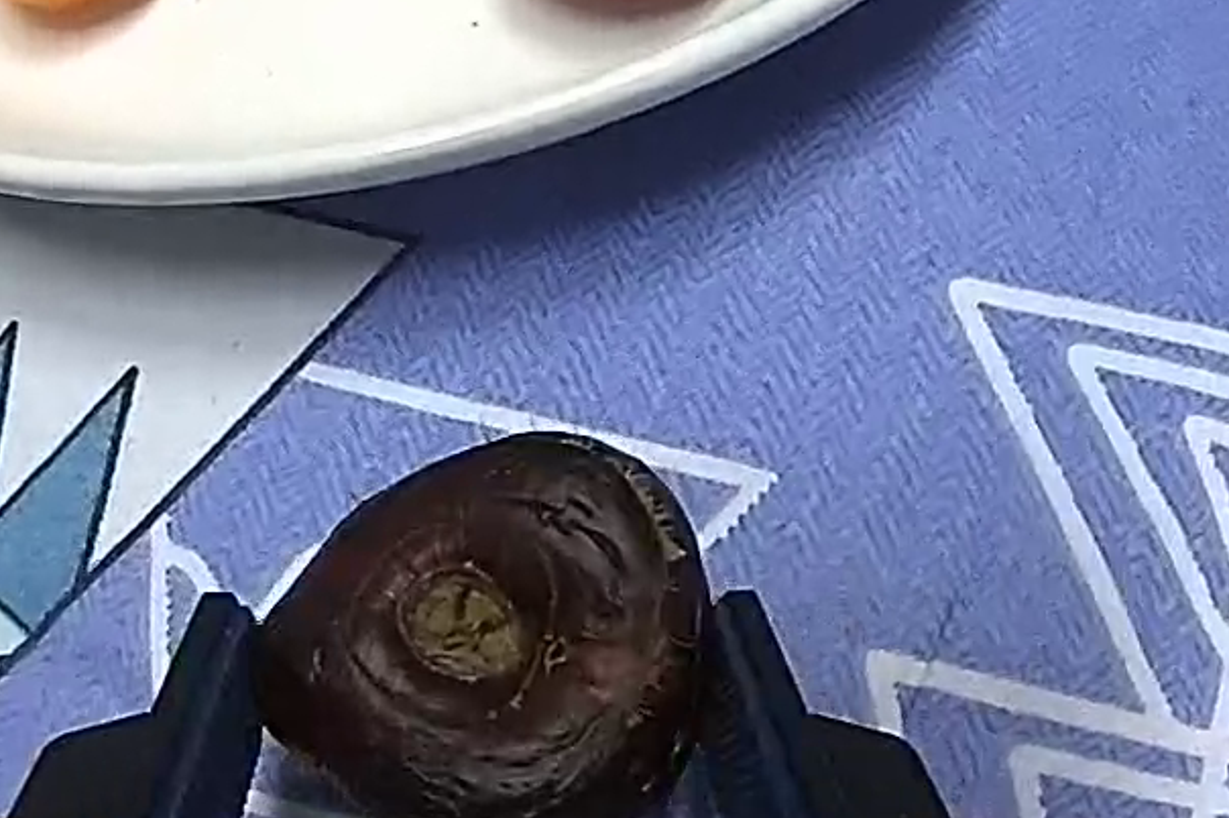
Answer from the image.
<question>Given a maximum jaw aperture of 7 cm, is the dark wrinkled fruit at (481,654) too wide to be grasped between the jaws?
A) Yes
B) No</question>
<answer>B</answer>
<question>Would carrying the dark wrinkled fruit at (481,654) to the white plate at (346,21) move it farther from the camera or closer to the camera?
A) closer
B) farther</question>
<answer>B</answer>
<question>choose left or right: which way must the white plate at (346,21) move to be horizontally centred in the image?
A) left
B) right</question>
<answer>B</answer>
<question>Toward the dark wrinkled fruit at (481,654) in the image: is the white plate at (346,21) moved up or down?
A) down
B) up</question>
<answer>A</answer>
